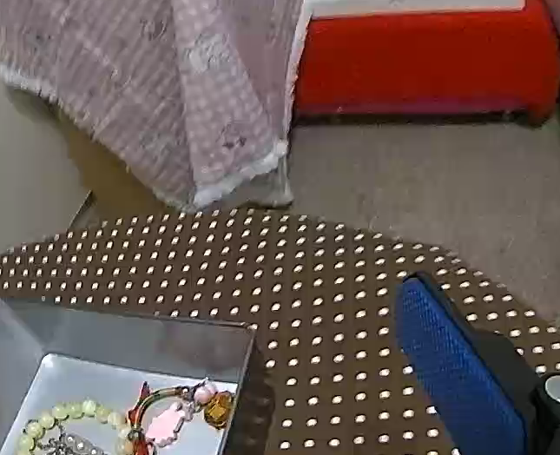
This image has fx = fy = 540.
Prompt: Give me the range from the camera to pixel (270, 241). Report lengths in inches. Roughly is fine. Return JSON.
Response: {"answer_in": 13}

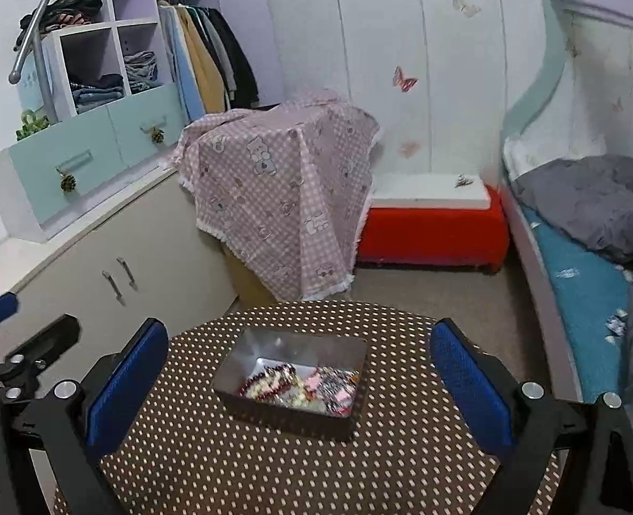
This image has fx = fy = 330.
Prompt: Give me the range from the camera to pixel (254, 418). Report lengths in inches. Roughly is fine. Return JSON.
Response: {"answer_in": 12}

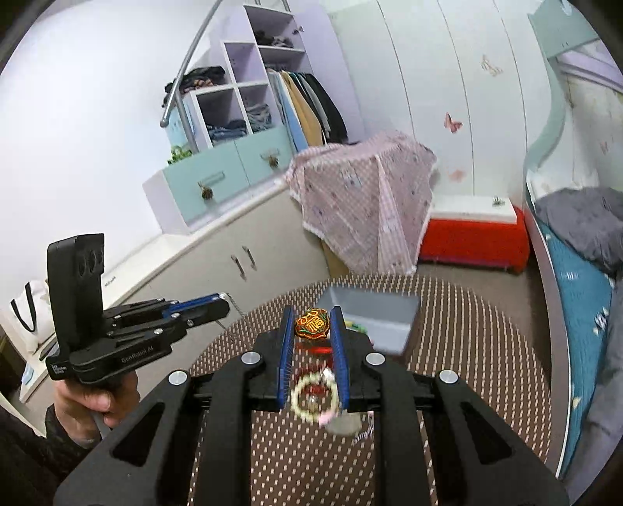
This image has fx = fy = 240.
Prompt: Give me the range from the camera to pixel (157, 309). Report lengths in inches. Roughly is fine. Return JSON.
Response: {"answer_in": 7}

